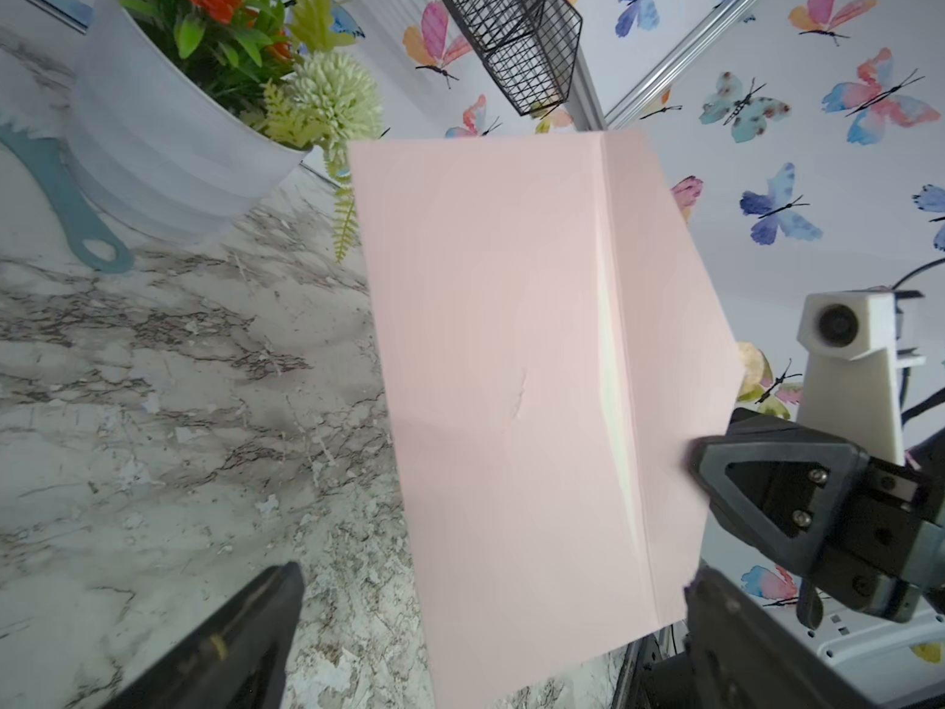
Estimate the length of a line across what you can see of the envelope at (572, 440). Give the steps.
Physical span ≈ 19.9 cm
Edges: (523, 137), (607, 650)
Apparent span = √((607 - 523)² + (650 - 137)²) = 520 px
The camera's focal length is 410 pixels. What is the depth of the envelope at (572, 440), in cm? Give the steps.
Depth = focal length × physical span / apparent span = 410 × 19.9 / 520 = 15.7 cm
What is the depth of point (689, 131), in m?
0.79
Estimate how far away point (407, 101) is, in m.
0.60
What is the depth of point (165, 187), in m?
0.26
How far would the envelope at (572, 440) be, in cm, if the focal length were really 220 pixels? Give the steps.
Depth = focal length × physical span / apparent span = 220 × 19.9 / 520 = 8.4 cm
